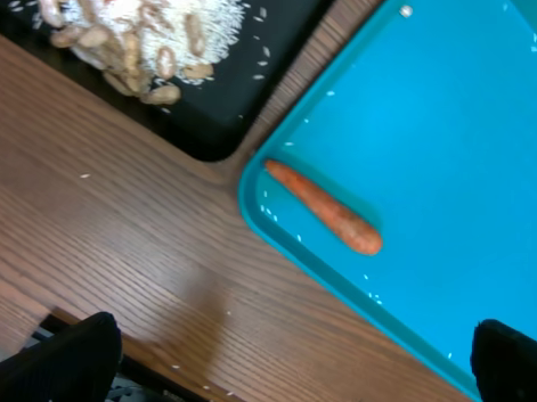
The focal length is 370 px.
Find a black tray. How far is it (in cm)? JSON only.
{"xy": [206, 122], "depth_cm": 30.8}
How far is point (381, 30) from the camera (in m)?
0.300
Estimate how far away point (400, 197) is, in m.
0.342
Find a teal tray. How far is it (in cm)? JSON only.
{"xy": [464, 128], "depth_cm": 33.0}
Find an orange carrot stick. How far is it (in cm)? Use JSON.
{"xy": [348, 226], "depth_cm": 31.5}
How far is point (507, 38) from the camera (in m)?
0.311
